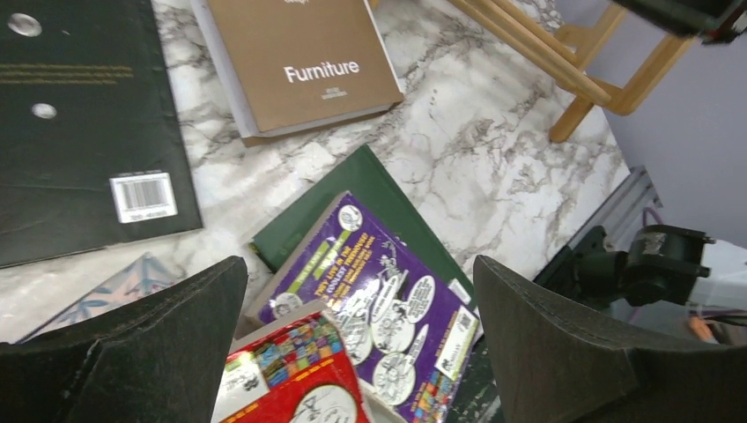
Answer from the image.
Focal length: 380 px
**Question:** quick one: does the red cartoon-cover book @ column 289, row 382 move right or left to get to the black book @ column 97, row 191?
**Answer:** left

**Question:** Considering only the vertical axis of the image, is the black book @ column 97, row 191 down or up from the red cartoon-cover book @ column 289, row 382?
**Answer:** up

